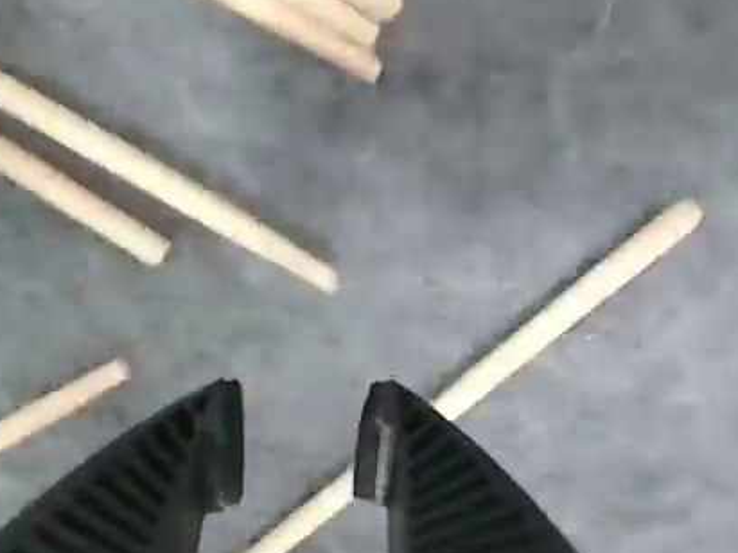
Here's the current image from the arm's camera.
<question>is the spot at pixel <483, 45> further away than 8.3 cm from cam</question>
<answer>Yes.</answer>
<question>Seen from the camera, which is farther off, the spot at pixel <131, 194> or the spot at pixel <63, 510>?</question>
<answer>spot at pixel <131, 194></answer>
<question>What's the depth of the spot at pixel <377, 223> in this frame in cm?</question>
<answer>15.4</answer>
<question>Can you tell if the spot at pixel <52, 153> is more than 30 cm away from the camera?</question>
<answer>No.</answer>
